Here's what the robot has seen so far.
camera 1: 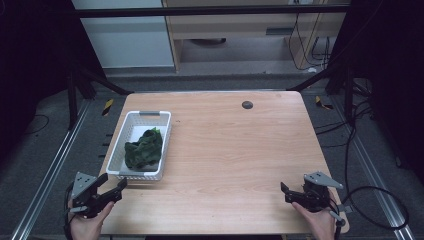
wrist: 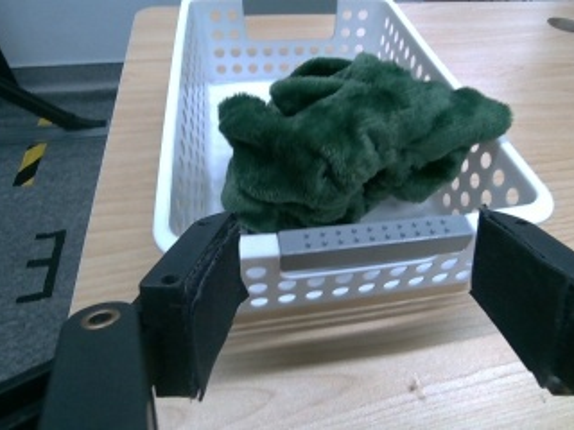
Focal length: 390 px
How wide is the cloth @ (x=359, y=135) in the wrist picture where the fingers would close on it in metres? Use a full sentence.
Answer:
The real-world width of the cloth @ (x=359, y=135) in the wrist picture is close to 0.082 m.
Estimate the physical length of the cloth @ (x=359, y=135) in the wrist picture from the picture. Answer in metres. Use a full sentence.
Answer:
At its longest, the cloth @ (x=359, y=135) in the wrist picture measures roughly 0.150 m.
